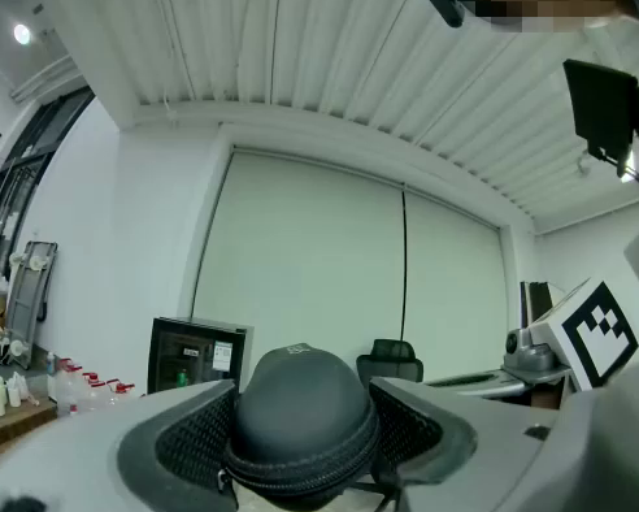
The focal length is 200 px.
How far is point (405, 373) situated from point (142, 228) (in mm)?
2320

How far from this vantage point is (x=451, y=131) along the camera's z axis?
1.693 metres

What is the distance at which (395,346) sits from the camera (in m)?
1.370

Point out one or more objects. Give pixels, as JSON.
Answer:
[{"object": "case", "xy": [303, 419]}]

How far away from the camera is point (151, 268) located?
112.3 cm

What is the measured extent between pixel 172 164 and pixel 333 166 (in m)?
1.483

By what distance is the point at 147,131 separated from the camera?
1.429 metres

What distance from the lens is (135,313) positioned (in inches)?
39.56

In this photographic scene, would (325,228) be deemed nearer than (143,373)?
No

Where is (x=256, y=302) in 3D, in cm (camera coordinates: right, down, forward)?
(-48.0, 34.6, 141.1)

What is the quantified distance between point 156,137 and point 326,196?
1780 mm

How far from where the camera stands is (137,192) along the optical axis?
124.5 centimetres

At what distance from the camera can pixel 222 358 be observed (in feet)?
2.026

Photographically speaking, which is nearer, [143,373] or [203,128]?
[143,373]

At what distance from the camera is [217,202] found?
1.575m

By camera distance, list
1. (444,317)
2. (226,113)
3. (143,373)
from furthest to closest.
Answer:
(444,317) → (226,113) → (143,373)

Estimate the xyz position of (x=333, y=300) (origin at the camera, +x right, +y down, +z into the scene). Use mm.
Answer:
(113, 358, 1543)

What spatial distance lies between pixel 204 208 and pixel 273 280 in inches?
30.88
